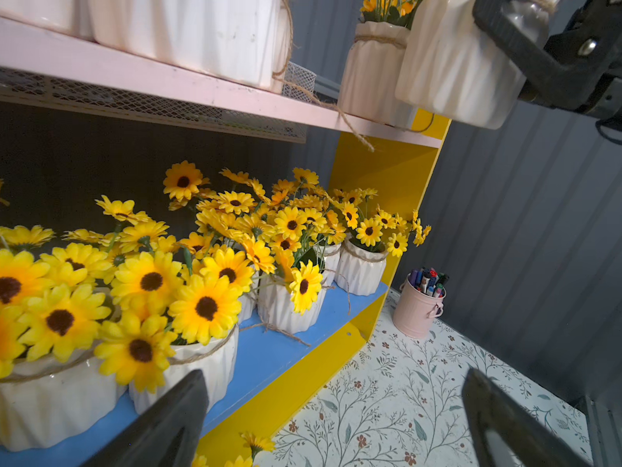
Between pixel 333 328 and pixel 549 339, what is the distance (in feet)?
1.917

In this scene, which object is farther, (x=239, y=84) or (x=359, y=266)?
(x=359, y=266)

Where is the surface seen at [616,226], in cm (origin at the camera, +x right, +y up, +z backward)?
(61.9, 1.3, -47.2)

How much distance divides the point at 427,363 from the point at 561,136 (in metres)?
0.539

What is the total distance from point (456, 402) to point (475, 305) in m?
0.295

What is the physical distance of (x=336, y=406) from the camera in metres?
0.430

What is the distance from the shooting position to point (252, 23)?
0.435 feet

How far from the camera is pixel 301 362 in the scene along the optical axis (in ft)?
1.564

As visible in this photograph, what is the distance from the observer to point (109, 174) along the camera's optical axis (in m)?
0.412

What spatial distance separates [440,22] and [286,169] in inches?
19.92

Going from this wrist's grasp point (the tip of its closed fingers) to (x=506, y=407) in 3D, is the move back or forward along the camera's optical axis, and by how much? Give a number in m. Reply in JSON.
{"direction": "back", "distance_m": 0.027}

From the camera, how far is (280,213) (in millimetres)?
305

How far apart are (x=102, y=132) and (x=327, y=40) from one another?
0.456m

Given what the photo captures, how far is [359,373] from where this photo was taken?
49.3cm

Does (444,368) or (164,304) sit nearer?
(164,304)

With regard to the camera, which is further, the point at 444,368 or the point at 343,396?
the point at 444,368

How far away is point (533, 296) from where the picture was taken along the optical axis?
1.919 feet

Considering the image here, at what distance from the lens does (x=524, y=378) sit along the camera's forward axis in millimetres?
557

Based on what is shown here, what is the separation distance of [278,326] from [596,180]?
67.5cm

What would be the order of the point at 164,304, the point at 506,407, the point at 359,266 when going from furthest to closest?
the point at 359,266 → the point at 164,304 → the point at 506,407

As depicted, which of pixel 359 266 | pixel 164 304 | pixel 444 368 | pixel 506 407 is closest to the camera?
pixel 506 407

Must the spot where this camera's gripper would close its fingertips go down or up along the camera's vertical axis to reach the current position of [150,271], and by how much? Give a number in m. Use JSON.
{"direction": "up", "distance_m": 0.027}

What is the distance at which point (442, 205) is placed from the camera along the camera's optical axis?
27.50 inches

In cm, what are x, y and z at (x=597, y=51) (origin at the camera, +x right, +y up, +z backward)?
(14.8, 8.8, -12.2)

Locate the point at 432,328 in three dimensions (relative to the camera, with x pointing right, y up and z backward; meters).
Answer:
(0.317, -0.230, -0.648)

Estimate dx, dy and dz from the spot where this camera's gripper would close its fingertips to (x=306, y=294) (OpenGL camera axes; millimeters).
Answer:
(-12, 4, -120)

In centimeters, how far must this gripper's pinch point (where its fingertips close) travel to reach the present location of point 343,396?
41.6
